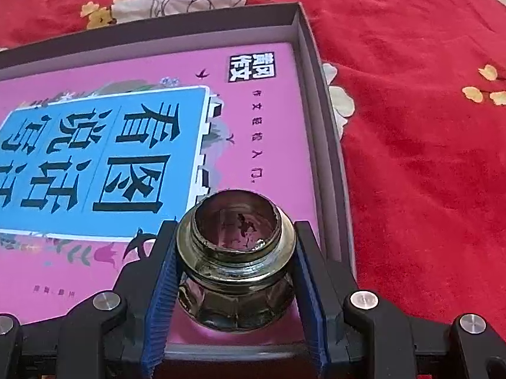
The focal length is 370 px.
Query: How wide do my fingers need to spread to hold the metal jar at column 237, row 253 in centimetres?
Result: Just about 3.0 centimetres.
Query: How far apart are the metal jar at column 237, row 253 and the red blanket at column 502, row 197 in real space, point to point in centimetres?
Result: Roughly 14.9 centimetres in a straight line.
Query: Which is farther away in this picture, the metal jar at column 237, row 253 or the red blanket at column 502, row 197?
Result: It's the red blanket.
